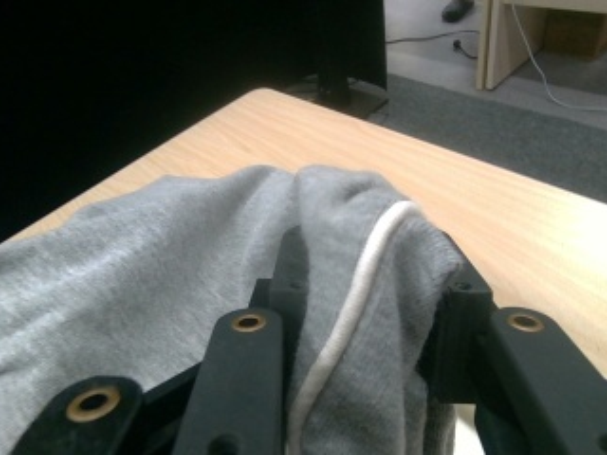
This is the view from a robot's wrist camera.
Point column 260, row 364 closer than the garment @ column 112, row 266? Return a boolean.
True

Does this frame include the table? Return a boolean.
True

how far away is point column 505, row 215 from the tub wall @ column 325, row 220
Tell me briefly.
I can't spot any tub wall.

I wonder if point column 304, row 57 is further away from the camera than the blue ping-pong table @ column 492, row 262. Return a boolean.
No blue ping-pong table in view, so I can't say.

